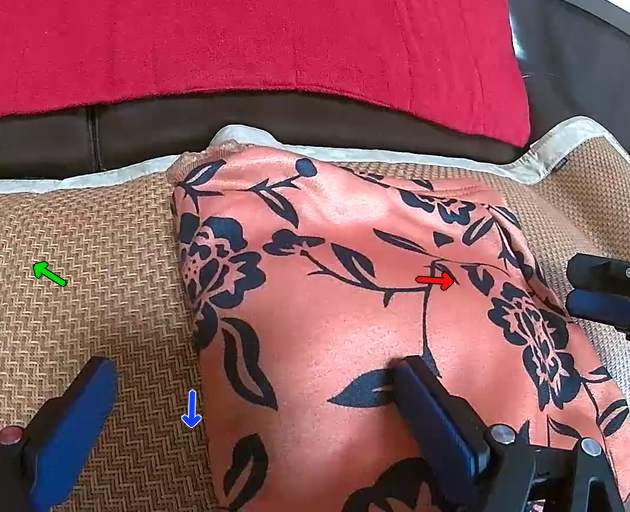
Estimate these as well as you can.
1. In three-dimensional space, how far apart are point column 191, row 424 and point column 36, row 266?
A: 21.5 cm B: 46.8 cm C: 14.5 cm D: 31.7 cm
C
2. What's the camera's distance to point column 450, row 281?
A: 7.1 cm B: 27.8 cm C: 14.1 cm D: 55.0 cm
C
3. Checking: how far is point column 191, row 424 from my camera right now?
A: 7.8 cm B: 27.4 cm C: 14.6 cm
C
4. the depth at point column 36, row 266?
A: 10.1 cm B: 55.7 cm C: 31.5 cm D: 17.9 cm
D
